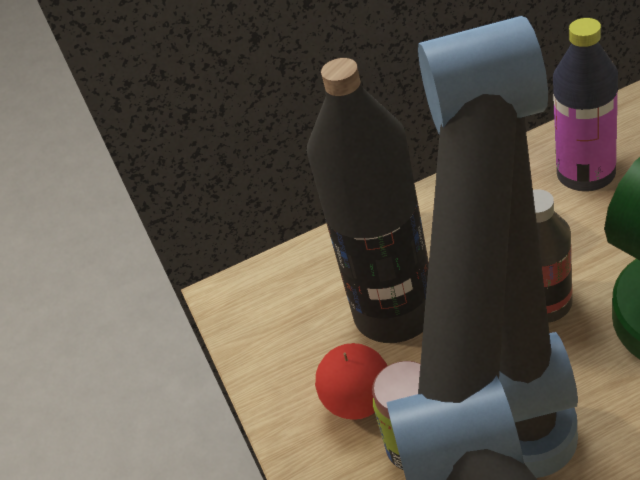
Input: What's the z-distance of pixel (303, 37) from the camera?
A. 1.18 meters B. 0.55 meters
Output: A
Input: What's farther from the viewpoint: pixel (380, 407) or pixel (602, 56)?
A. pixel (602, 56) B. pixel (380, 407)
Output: A
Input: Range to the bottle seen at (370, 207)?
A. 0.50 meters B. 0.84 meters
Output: B
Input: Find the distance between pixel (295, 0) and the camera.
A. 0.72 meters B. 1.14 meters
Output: B
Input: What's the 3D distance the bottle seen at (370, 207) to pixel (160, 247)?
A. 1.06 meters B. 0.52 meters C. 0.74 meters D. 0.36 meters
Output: B
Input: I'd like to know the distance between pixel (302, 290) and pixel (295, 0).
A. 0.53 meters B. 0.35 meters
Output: B
